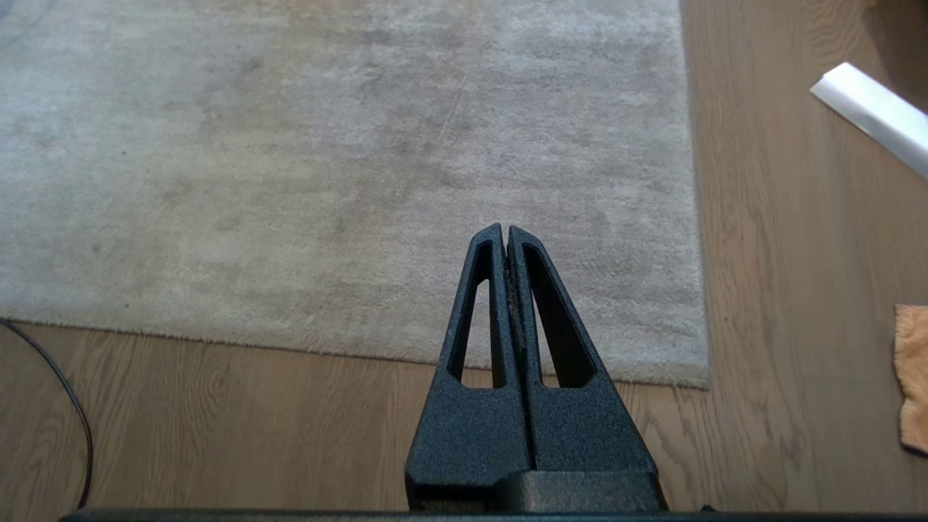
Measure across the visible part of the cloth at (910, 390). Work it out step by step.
Physical span ≈ 22.5 cm
Endpoints: (910, 305), (910, 449)
Span in the image = 449 - 305 = 144 px
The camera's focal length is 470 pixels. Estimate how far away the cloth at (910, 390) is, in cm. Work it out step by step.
Depth = focal length · physical span / span in the image = 470 · 22.5 / 144 = 73.4 cm
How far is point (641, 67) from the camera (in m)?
0.931
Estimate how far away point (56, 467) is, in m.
0.700
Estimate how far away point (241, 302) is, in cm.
76.7
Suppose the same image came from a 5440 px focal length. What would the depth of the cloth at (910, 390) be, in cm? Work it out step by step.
Depth = focal length · physical span / span in the image = 5440 · 22.5 / 144 = 850.0 cm
